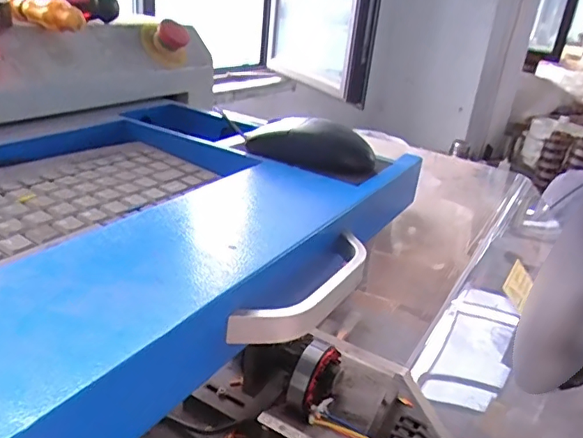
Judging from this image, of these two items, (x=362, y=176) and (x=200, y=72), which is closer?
(x=362, y=176)

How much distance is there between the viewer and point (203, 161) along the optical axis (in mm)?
484

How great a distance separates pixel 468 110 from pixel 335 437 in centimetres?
209.6

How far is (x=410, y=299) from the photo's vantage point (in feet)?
5.889

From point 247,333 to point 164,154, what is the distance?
258 mm

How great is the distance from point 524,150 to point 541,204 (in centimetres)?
120.7

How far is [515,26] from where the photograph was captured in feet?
7.674

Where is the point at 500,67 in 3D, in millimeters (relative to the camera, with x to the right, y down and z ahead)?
(979, -711, 2465)

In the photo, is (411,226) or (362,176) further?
(411,226)

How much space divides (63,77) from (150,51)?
0.116 metres

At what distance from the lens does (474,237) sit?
156.0 cm

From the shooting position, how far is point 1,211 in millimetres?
350

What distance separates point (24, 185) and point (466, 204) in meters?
1.397

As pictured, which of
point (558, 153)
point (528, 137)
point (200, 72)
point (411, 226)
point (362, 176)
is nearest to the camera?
point (362, 176)

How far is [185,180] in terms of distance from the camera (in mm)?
440

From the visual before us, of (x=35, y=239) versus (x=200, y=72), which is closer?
(x=35, y=239)

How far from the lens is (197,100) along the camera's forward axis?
657mm

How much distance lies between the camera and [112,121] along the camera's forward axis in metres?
0.510

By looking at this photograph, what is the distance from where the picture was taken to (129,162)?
453 millimetres

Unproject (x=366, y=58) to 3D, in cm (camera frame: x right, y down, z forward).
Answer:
(22.0, -47.0, 154.3)

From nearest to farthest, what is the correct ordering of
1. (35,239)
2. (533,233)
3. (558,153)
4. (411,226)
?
1. (35,239)
2. (533,233)
3. (411,226)
4. (558,153)

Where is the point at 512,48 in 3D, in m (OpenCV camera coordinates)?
(1.038, -0.802, 2.472)

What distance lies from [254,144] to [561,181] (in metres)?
1.022
